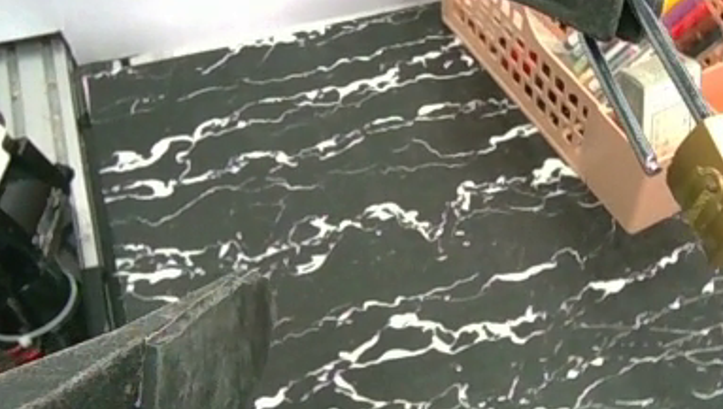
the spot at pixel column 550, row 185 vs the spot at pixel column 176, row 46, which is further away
the spot at pixel column 176, row 46
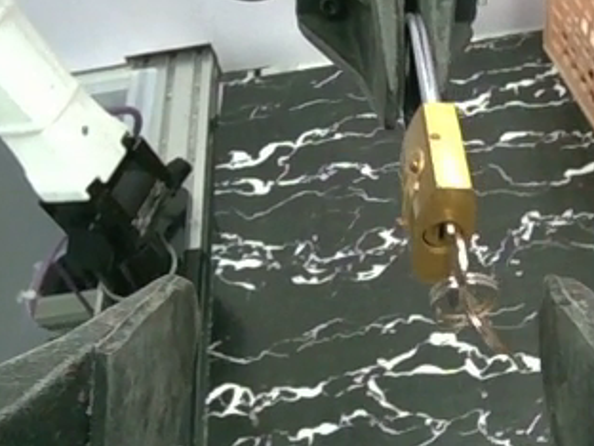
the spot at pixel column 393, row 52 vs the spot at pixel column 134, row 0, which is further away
the spot at pixel column 134, row 0
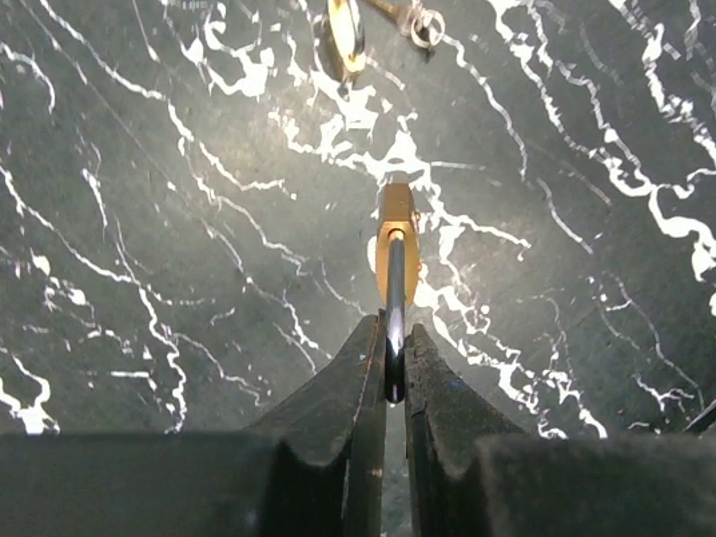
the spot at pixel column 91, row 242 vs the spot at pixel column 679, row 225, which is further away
the spot at pixel column 679, row 225
